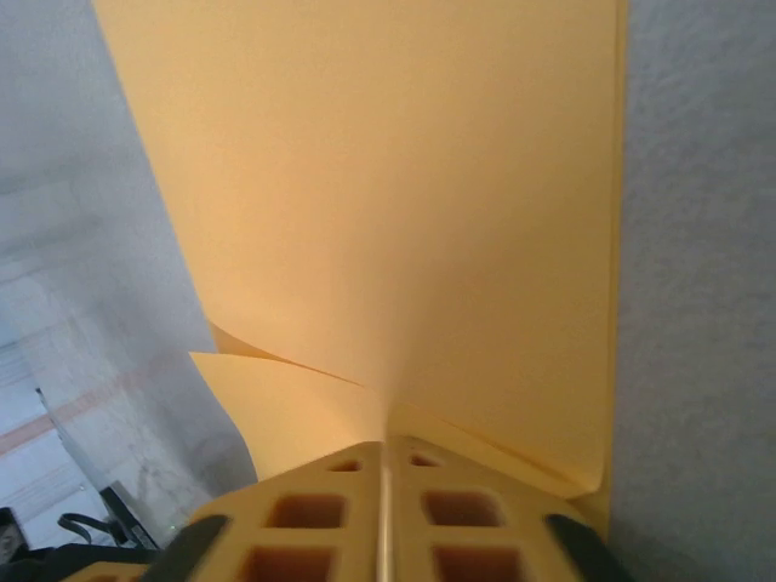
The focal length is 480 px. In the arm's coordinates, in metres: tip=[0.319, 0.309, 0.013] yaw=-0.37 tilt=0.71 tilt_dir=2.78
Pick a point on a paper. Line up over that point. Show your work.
Paper: pixel (389, 175)
Going straight down, the gripper lands at: (393, 456)
Error right in the picture: about 0.001 m
Error up in the picture: about 0.057 m
Picture right, in the arm's axes = (cos(yaw), sin(yaw)) = (cos(-0.37), sin(-0.37)) = (0.932, -0.362)
Picture up, in the arm's axes = (-sin(yaw), cos(yaw)) = (0.362, 0.932)
Move = error right * picture right + error up * picture up = 0.001 * (0.932, -0.362) + 0.057 * (0.362, 0.932) = (0.022, 0.053) m
Target = tip + move = (0.319, 0.309) + (0.022, 0.053) = (0.341, 0.362) m
Length of the move = sqrt(0.022^2 + 0.053^2) = 0.057 m
Lined up to begin with (within 0.02 m)? 0.057 >= 0.02, so no
